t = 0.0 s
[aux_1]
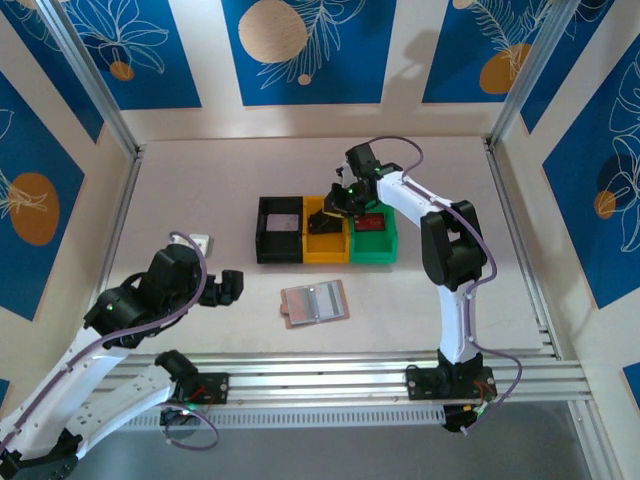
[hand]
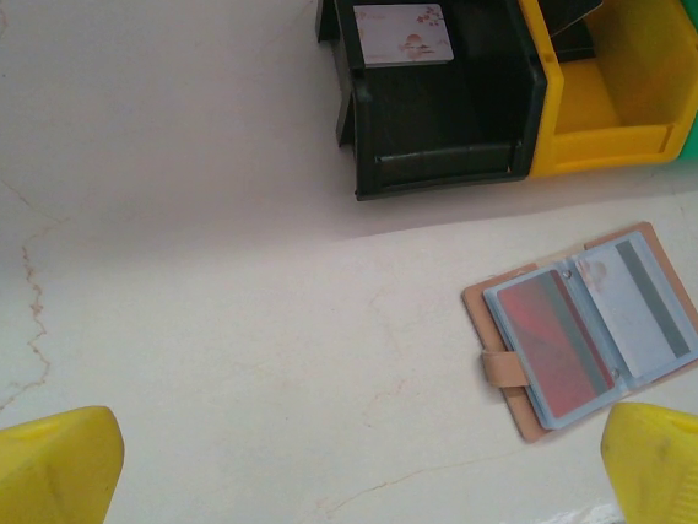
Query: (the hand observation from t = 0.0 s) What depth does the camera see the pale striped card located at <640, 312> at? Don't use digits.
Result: thirty-three centimetres
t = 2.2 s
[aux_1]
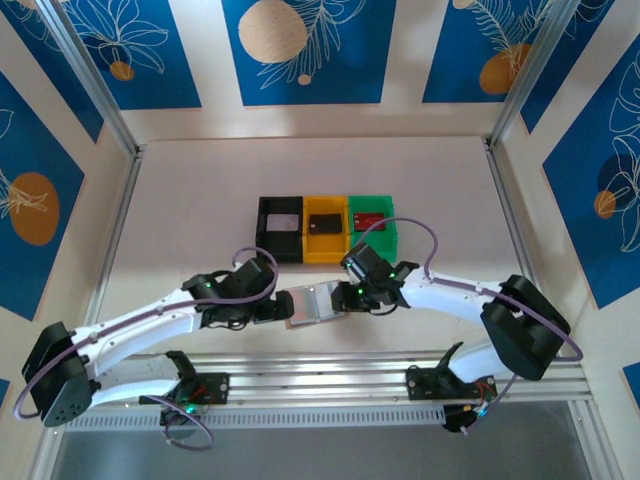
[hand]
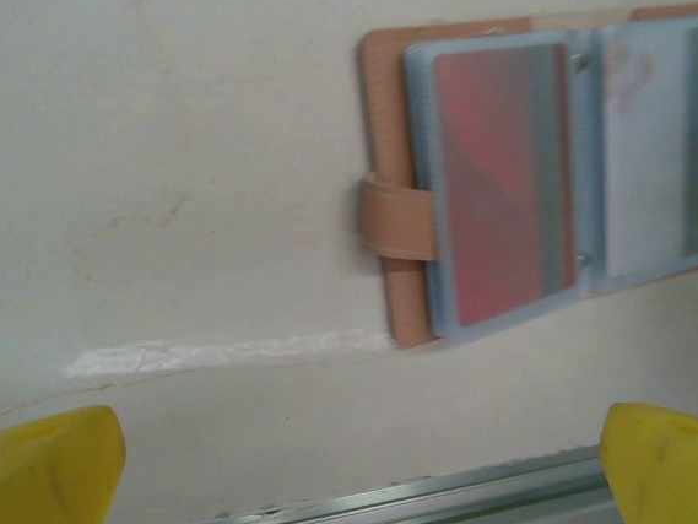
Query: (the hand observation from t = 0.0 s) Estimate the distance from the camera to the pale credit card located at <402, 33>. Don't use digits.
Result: thirty-seven centimetres
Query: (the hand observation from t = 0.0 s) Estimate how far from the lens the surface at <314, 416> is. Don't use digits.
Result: thirty centimetres
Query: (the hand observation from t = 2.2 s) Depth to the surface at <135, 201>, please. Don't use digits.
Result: fourteen centimetres
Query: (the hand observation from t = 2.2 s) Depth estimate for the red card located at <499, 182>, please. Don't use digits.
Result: fifteen centimetres
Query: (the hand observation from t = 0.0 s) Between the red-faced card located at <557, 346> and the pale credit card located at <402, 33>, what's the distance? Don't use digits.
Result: twenty-five centimetres
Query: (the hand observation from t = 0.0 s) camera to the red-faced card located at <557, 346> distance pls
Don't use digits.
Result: thirty-one centimetres
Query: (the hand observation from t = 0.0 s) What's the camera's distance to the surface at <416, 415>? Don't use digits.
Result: thirty centimetres
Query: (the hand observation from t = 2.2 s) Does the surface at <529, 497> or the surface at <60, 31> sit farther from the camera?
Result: the surface at <529, 497>
